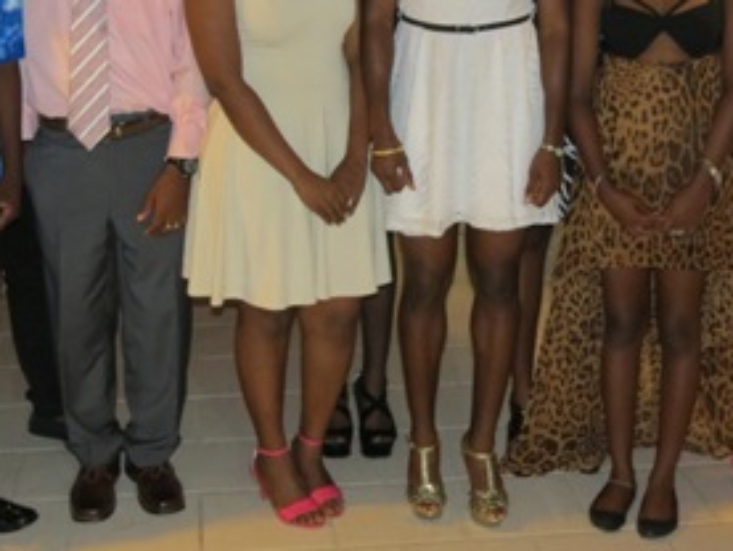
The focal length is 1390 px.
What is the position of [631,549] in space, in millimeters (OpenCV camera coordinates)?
(577, 593, 3082)

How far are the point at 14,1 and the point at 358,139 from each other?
756 millimetres

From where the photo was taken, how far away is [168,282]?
10.00 feet

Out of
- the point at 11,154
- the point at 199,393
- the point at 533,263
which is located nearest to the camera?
the point at 11,154

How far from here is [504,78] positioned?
9.53 ft

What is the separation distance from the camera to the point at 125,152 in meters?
2.92

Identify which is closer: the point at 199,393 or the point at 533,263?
the point at 533,263

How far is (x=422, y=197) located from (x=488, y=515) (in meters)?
0.75

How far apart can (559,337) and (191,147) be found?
1.00m

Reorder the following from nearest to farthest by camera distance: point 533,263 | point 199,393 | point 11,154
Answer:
point 11,154 → point 533,263 → point 199,393

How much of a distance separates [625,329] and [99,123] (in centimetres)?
122

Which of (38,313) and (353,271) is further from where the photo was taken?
(38,313)

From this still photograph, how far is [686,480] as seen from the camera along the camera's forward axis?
339cm

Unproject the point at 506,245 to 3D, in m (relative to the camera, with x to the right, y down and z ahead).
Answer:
(0.30, -0.07, 3.00)

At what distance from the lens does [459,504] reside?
10.8ft

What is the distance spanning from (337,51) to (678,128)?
0.74m

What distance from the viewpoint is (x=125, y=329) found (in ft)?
10.2

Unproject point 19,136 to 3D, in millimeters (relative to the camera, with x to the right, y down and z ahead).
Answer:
(-717, -288, 2859)

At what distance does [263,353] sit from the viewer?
3066 millimetres

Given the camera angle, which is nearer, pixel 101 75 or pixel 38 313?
pixel 101 75

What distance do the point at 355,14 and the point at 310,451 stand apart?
102 centimetres

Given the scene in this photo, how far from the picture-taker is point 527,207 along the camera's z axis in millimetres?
2975

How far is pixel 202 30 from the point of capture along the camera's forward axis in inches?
108
